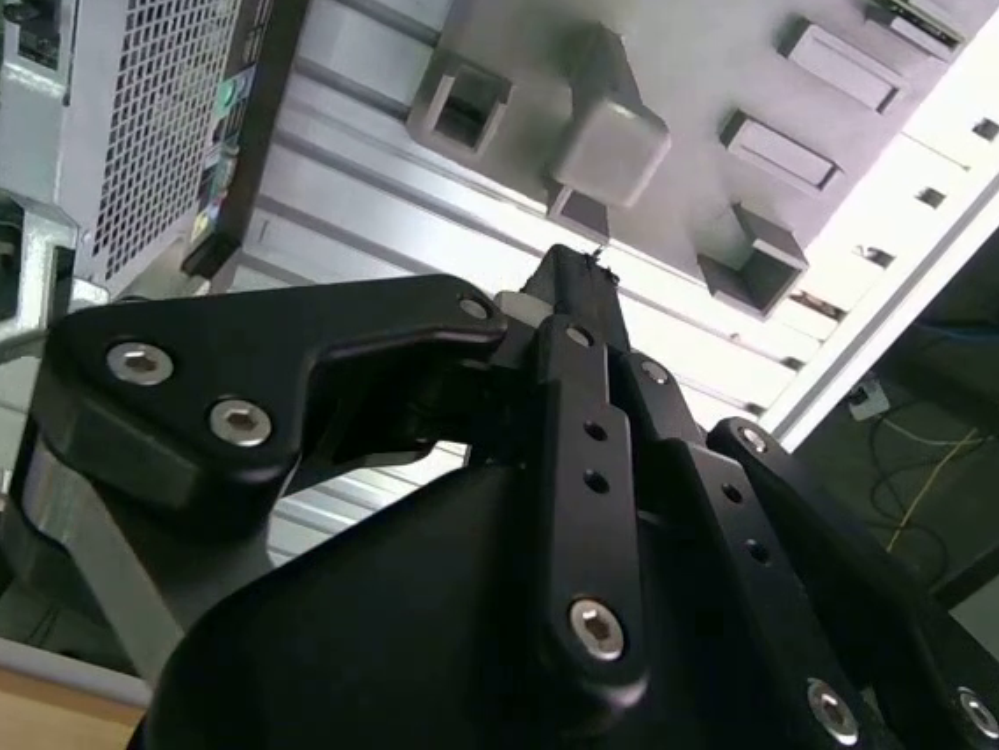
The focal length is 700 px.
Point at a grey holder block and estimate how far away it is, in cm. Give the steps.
Position in the image: (755, 288)
Edge pixels: (723, 301), (779, 226)
Size in pixels = sqrt((779 - 723)^2 + (301 - 226)^2) = 94 px
Actual size ≈ 4.8 cm
Distance = focal length * actual size / size in pixels = 700 * 4.8 / 94 = 35.7 cm
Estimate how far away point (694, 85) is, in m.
0.33
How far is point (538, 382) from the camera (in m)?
0.11
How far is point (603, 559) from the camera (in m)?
0.07
